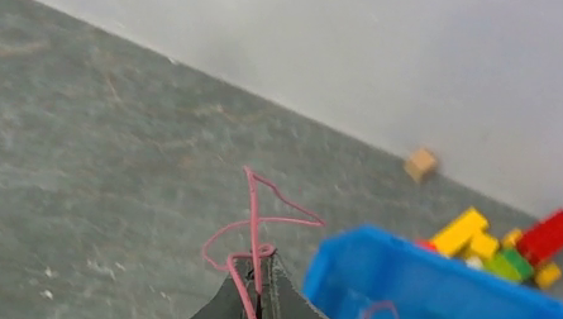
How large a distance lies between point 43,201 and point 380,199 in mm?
387

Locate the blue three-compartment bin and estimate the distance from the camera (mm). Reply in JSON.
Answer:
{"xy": [440, 306], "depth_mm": 517}

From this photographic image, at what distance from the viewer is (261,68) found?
27.52 inches

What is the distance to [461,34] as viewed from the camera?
0.529m

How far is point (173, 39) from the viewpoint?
0.744 metres

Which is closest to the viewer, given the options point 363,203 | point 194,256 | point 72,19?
point 194,256

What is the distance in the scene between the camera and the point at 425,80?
0.587 meters

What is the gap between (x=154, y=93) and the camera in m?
0.723

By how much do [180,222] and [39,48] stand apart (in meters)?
0.356

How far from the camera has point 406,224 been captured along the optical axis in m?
0.621

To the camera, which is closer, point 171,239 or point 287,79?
point 171,239

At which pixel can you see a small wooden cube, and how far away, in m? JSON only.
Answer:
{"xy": [420, 163], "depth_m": 0.644}

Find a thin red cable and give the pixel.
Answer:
(249, 227)

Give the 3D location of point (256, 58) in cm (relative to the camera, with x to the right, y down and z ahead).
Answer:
(-3.2, -12.4, 69.0)

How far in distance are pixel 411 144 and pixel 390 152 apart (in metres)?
0.032

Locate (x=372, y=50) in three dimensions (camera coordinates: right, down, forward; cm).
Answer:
(9.6, -11.5, 59.3)

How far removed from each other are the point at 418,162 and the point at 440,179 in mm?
41

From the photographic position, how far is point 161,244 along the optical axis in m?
0.588

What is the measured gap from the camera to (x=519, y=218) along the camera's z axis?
0.635 meters

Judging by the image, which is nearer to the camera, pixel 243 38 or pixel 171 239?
pixel 171 239
